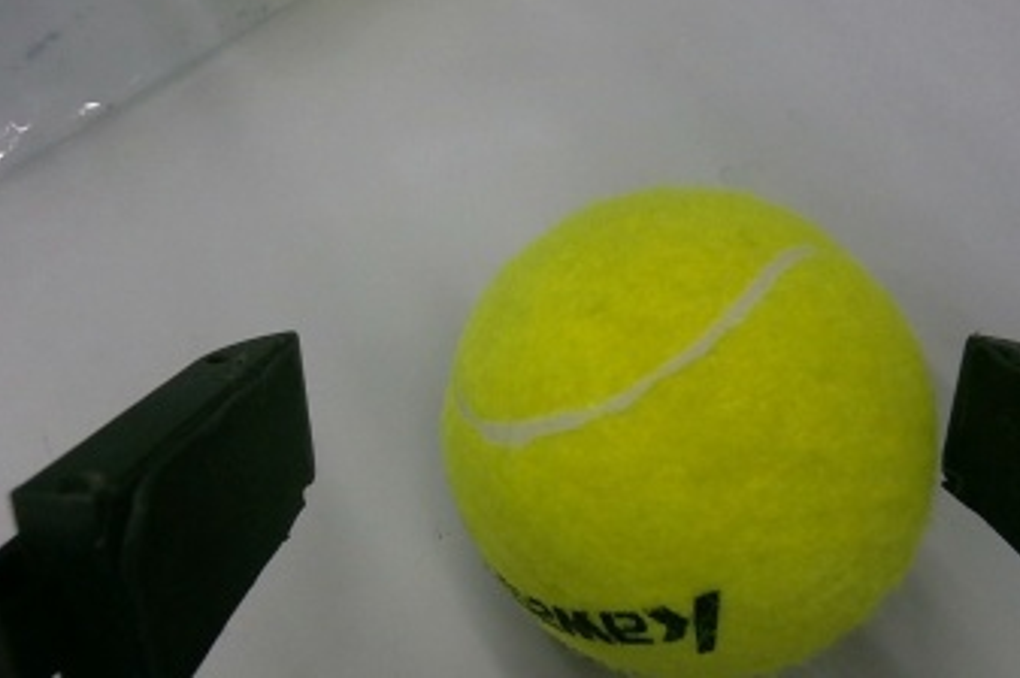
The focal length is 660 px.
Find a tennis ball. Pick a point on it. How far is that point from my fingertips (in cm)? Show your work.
Where the fingertips would meet: pixel (622, 352), depth ~ 11.2 cm
Tennis ball: pixel (688, 434), depth ~ 6.4 cm
Forward = object depth - fingertip depth = 6.4 - 11.2 = -4.8 cm
Right of the fingertips ~ 0.3 cm
Down from the fingertips ~ 0.5 cm
Total distance = sqrt(forward**2 + right**2 + down**2) = sqrt((-4.8)**2 + 0.3**2 + 0.5**2) = 4.8 cm
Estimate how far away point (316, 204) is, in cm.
15.4
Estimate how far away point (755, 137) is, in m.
0.146
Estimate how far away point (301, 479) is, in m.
0.086
